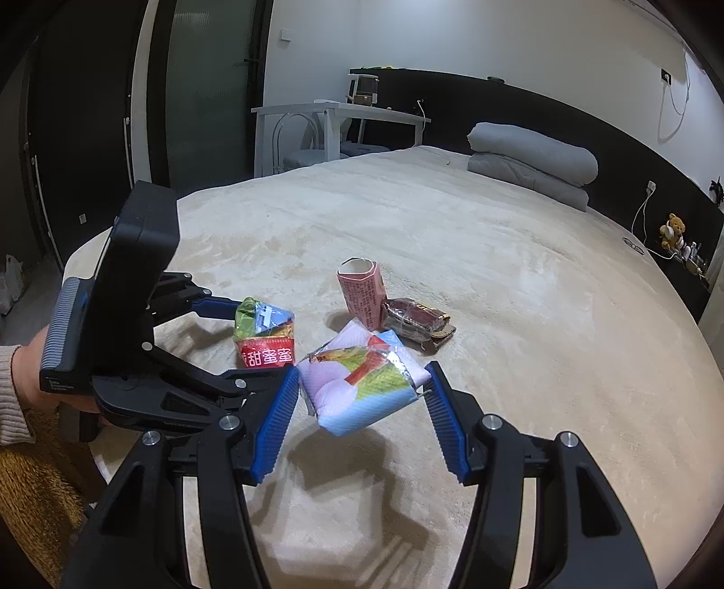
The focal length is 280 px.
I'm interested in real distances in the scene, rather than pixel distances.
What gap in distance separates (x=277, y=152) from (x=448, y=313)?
1.49m

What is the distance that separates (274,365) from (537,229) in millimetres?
547

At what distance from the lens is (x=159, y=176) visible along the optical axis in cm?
100.6

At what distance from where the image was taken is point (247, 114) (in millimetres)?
1230

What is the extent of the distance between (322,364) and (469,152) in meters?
1.86

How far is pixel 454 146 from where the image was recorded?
5.088 feet

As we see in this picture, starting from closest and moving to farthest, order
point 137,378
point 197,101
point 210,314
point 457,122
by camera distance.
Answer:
point 137,378
point 210,314
point 197,101
point 457,122

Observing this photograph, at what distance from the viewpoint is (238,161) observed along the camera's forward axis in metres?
1.35

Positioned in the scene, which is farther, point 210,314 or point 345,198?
point 345,198

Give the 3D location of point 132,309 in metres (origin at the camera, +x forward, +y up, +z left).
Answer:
(0.091, -0.003, 0.098)

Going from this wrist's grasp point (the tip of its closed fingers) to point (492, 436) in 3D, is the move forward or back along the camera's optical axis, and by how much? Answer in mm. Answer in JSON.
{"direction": "back", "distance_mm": 61}

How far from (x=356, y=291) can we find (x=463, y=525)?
0.19 metres

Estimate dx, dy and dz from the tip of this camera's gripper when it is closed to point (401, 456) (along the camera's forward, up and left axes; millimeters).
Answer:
(32, -65, -27)

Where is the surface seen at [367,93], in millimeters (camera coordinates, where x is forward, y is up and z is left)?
(1325, 1241, -53)

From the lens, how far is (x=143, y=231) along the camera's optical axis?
0.255 feet

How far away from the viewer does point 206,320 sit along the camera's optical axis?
0.829 feet

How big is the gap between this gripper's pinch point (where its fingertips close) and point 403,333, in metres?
0.12

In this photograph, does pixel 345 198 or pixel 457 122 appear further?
pixel 457 122

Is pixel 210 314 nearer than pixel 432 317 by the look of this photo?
Yes

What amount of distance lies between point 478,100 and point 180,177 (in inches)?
71.11

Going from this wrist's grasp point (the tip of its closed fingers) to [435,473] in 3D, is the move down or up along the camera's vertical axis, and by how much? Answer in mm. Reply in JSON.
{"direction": "down", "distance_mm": 75}

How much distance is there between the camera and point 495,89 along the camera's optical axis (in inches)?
47.22

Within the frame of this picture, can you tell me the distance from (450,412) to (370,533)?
0.11 meters

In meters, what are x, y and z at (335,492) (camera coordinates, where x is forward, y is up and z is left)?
(0.145, -0.120, 0.014)

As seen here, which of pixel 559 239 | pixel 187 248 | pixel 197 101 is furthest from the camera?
pixel 197 101

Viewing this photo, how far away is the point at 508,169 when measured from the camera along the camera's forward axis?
3.501 ft

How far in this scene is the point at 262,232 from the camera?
0.38 meters
